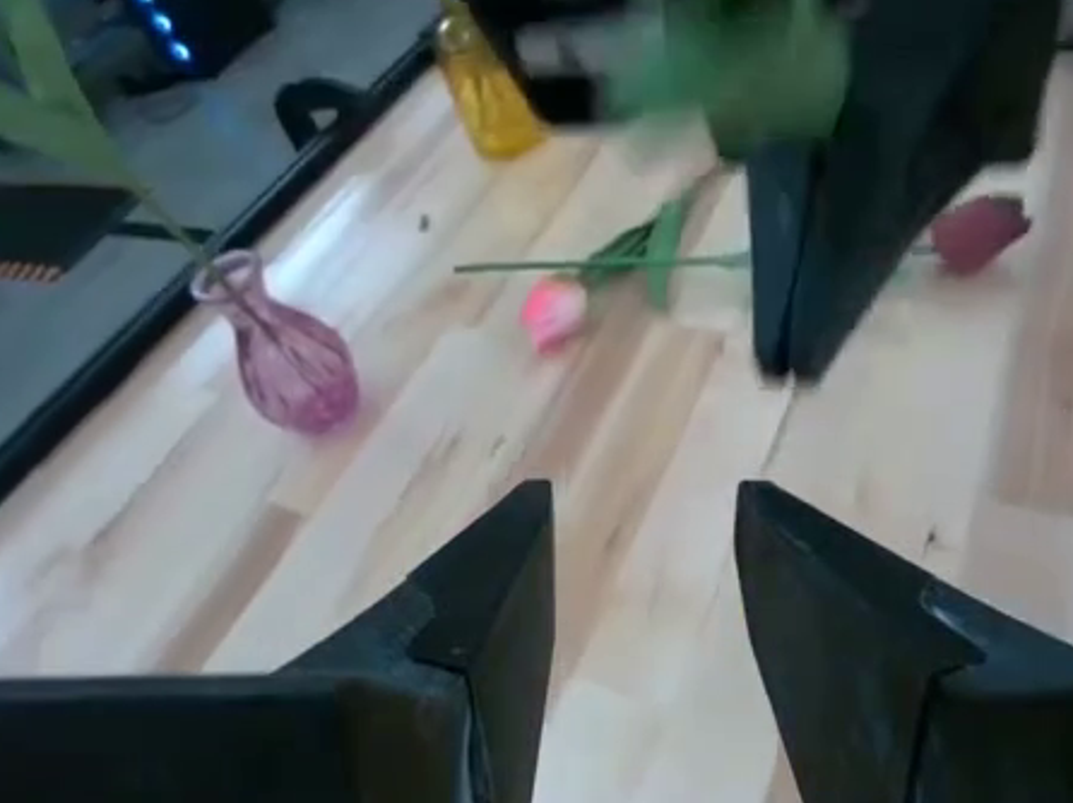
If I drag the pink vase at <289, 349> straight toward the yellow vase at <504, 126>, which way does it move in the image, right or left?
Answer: Right.
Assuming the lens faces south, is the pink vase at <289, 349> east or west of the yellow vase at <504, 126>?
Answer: East.
